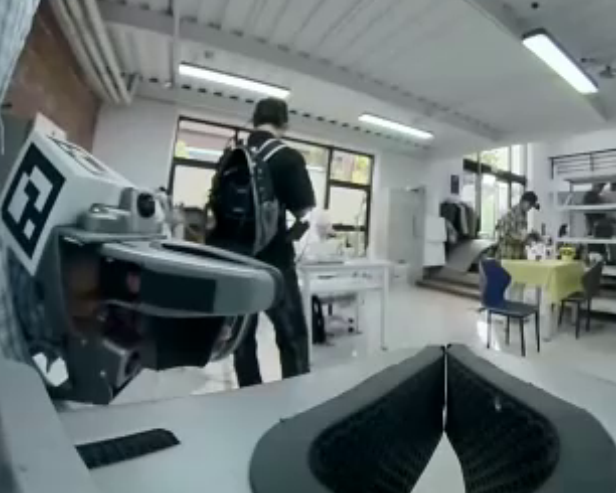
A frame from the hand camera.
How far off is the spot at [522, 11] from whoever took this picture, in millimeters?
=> Roughly 1499 millimeters.
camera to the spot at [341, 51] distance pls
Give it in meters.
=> Its depth is about 2.819 meters.
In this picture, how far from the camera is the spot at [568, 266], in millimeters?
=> It's about 2212 millimeters away.
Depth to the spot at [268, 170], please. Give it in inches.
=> That's 48.4 inches.
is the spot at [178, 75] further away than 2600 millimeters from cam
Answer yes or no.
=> Yes.
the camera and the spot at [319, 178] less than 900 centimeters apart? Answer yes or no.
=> Yes.
